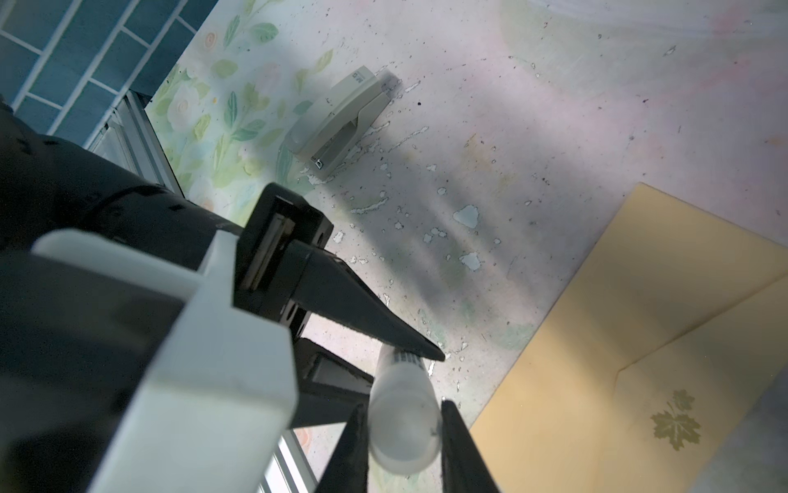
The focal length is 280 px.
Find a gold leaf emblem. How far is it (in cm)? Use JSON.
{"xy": [675, 424], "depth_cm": 17.1}
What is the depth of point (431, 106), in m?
0.259
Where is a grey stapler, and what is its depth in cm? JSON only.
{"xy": [341, 119], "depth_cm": 25.5}
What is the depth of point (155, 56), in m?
0.452
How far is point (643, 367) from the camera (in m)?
0.180
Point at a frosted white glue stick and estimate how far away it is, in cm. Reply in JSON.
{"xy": [402, 422], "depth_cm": 8.5}
